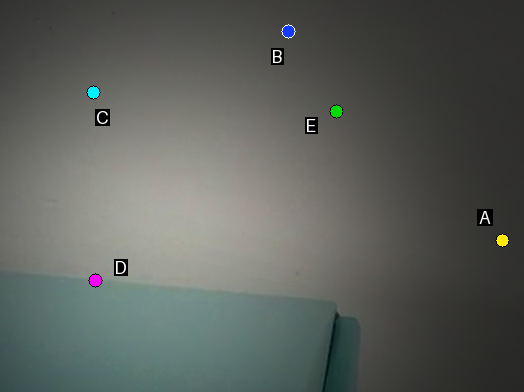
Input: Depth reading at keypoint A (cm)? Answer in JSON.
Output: {"answer_cm": 19.4}
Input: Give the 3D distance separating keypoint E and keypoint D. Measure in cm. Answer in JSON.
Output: {"answer_cm": 10.4}
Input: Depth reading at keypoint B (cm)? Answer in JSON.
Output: {"answer_cm": 26.2}
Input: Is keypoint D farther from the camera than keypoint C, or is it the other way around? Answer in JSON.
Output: {"answer": "keypoint C"}
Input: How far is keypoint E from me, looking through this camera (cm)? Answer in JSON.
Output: {"answer_cm": 23.3}
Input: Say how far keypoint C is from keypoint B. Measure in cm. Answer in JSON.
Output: {"answer_cm": 8.2}
